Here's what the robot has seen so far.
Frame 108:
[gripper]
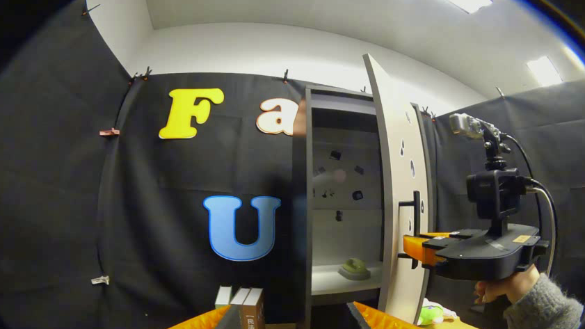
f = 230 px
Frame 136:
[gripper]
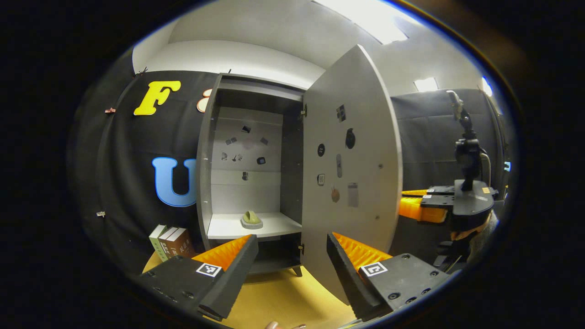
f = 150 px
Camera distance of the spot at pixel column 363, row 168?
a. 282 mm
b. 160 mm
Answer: a. 282 mm
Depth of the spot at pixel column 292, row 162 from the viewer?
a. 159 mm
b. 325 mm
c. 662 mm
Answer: c. 662 mm
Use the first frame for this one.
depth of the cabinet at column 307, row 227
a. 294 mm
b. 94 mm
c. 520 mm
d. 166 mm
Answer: c. 520 mm
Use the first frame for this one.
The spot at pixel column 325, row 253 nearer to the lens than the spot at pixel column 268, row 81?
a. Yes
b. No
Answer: a. Yes
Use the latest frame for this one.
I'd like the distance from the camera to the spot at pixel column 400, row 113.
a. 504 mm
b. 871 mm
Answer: b. 871 mm
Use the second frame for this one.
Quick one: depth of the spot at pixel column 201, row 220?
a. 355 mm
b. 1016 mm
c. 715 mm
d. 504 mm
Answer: a. 355 mm
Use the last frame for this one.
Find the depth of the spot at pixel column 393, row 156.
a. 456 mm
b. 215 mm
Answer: b. 215 mm
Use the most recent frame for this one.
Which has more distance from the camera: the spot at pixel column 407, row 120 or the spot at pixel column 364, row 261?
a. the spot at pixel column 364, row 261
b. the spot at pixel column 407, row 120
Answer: b. the spot at pixel column 407, row 120
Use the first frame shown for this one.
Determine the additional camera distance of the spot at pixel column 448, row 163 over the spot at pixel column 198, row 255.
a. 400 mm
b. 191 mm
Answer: a. 400 mm
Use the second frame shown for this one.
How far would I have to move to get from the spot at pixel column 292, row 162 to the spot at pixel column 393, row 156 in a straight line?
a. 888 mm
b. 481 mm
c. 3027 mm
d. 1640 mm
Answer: b. 481 mm
